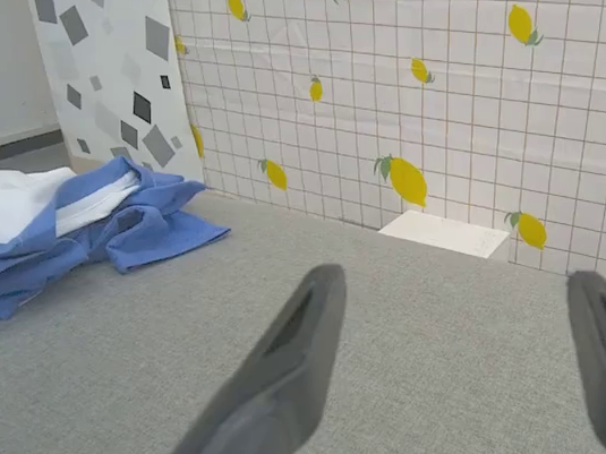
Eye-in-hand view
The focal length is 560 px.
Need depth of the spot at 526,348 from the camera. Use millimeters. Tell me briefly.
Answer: I'd estimate 339 mm.
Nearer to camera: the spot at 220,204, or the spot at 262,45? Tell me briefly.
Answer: Closer: the spot at 220,204
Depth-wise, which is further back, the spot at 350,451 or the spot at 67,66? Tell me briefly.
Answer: It's the spot at 67,66.
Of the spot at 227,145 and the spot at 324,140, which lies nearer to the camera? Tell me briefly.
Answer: The closer one is the spot at 324,140.
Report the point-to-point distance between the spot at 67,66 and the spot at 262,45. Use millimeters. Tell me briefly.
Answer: The distance is about 682 mm.
